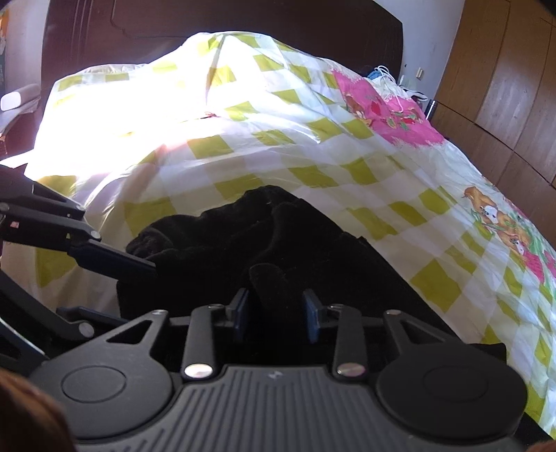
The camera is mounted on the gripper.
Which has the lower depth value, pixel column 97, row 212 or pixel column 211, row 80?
pixel column 97, row 212
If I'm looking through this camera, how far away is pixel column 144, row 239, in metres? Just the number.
0.166
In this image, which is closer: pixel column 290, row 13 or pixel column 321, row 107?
pixel column 321, row 107
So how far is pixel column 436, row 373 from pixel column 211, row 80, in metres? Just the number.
0.570
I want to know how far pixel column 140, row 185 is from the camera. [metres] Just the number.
0.257
